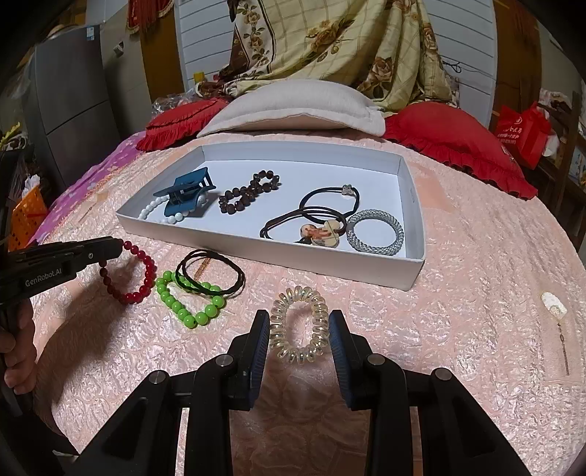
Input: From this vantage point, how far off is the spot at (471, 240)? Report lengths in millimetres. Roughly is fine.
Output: 193
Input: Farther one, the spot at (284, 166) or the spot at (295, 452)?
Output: spot at (284, 166)
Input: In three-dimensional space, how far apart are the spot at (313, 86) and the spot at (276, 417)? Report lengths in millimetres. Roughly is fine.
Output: 556
